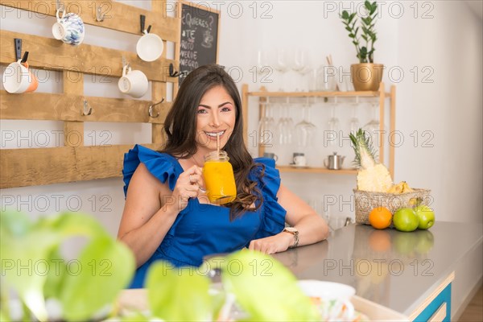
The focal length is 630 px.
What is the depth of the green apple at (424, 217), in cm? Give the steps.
Opposite edges: (424, 205), (424, 229)
True size ≈ 9.1 cm
Size in pixels = 229 - 205 = 24 px
Depth = focal length · true size / size in pixels = 630 · 9.1 / 24 = 238.9 cm
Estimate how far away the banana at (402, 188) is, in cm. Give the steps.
Opposite edges: (388, 192), (412, 188)
True size ≈ 9.6 cm
Size in pixels = √((412 - 388)² + (192 - 188)²) = 24 px
Depth = focal length · true size / size in pixels = 630 · 9.6 / 24 = 252.0 cm
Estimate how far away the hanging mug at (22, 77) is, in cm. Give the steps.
Opposite edges: (1, 79), (37, 80)
True size ≈ 13.6 cm
Size in pixels = √((37 - 1)² + (80 - 79)²) = 36 px
Depth = focal length · true size / size in pixels = 630 · 13.6 / 36 = 238.0 cm
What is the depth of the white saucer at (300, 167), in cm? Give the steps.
Opposite edges: (289, 166), (308, 168)
True size ≈ 11.7 cm
Size in pixels = √((308 - 289)² + (168 - 166)²) = 19 px
Depth = focal length · true size / size in pixels = 630 · 11.7 / 19 = 387.9 cm
